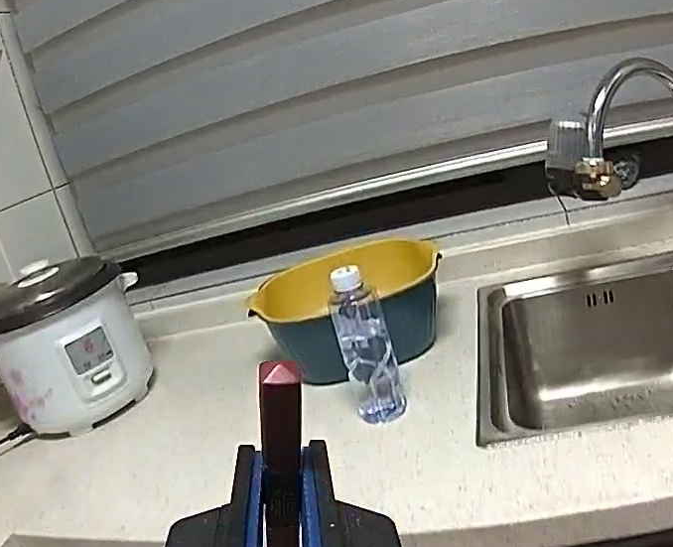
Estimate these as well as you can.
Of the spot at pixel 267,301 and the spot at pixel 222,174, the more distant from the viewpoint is the spot at pixel 222,174.
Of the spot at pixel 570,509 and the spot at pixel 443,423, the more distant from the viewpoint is the spot at pixel 443,423.
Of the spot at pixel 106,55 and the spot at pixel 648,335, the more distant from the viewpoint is the spot at pixel 106,55.
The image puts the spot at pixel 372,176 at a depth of 1.042 m.
